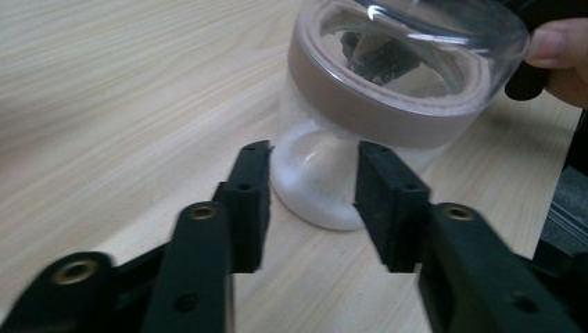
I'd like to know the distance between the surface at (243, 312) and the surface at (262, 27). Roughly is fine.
9in
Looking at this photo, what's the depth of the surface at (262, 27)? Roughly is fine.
11in
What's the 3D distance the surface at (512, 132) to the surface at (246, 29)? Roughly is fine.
10in
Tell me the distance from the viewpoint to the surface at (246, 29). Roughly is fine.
10in
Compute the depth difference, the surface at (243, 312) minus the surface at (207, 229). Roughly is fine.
3in
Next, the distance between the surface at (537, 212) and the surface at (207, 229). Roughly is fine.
9in
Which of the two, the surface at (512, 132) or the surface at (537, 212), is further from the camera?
The surface at (512, 132)
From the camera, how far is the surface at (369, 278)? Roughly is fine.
6in
